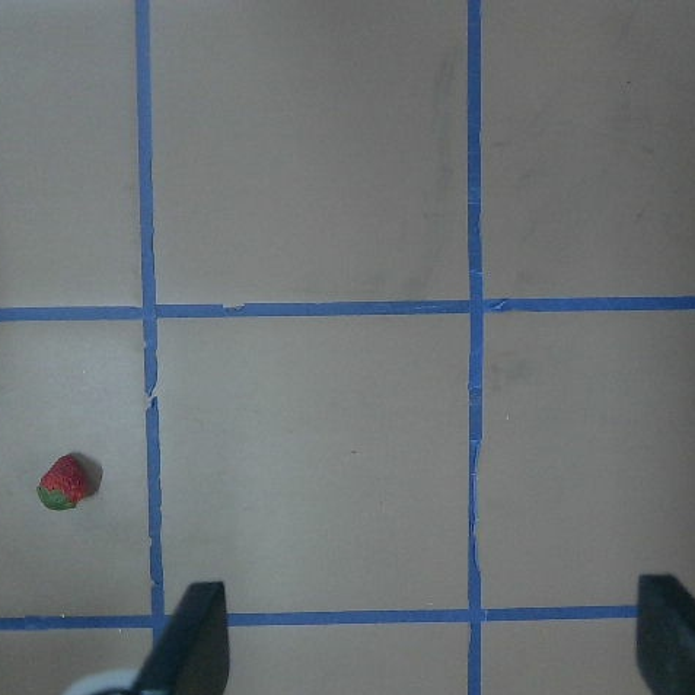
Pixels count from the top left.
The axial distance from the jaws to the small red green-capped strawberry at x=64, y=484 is 12.5 in.
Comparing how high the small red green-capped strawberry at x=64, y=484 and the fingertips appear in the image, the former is higher.
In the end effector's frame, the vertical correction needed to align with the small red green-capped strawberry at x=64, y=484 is 2.8 in down.
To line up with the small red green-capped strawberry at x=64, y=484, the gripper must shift left.
